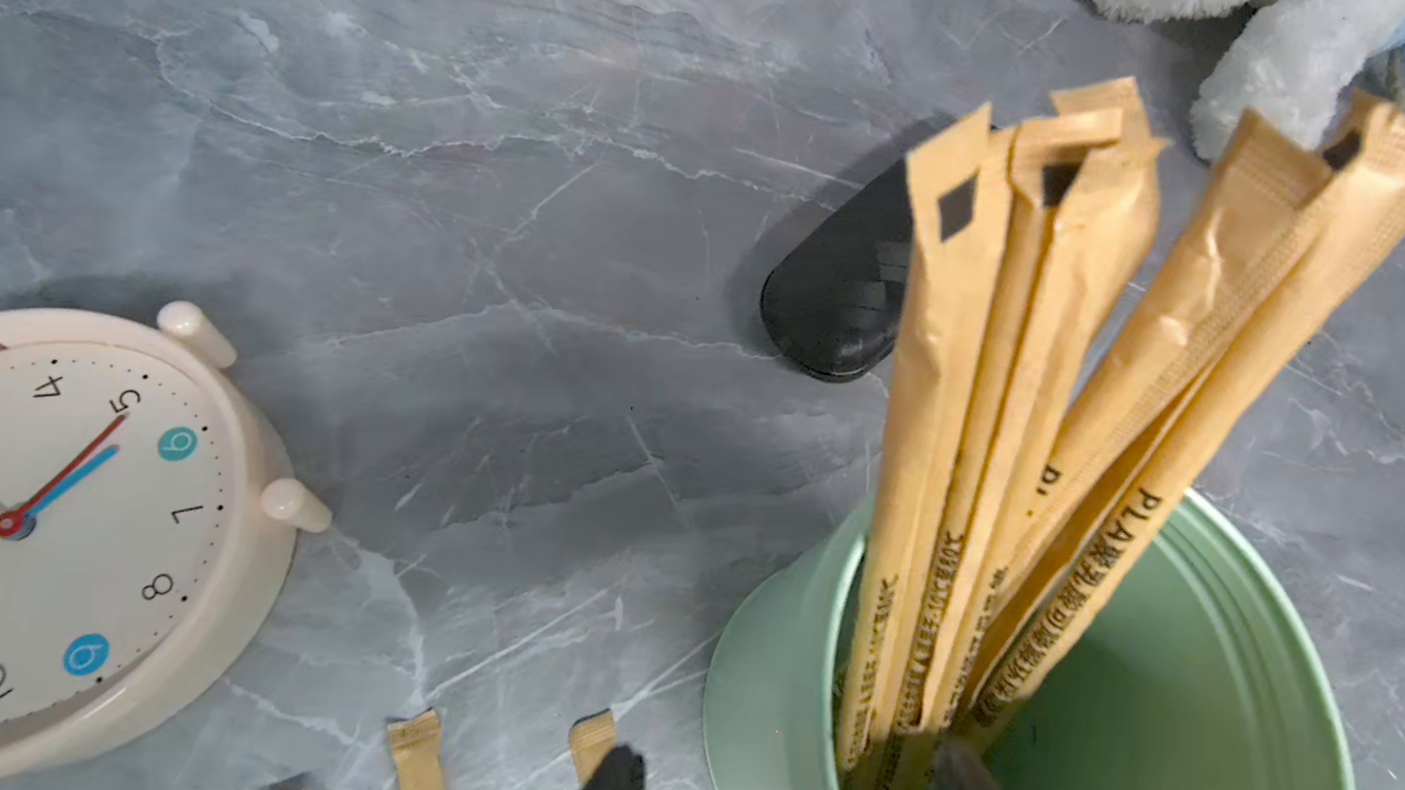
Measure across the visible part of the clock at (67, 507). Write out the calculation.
Real size ≈ 12.5 cm
Opposite edges: (58, 309), (80, 757)
Apparent size = √((80 - 58)² + (757 - 309)²) = 449 px
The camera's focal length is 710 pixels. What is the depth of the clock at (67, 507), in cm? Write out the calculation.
Depth = focal length × real size / apparent size = 710 × 12.5 / 449 = 19.8 cm
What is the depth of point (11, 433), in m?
0.211
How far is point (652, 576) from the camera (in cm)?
26.5
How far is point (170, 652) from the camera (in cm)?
19.6
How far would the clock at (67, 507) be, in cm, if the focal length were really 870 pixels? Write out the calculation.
Depth = focal length × real size / apparent size = 870 × 12.5 / 449 = 24.2 cm
